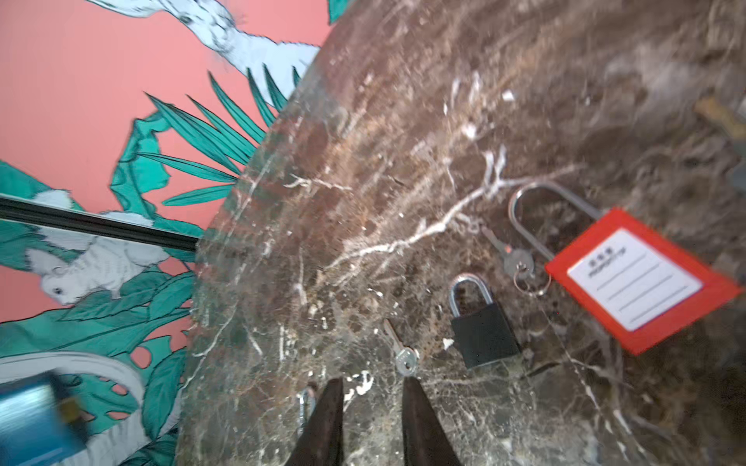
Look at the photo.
Reading across the image the way English is read, which one comes earlier, the red padlock @ x=641, y=284 or the black padlock @ x=485, y=340?

The black padlock

Would a robot be mistaken if it reported that the small silver key @ x=405, y=360 appears left of the red padlock @ x=641, y=284 in the camera image?

No

After rotating the image 180 degrees, would the red padlock @ x=641, y=284 be shown lower than the small silver key @ x=405, y=360?

Yes

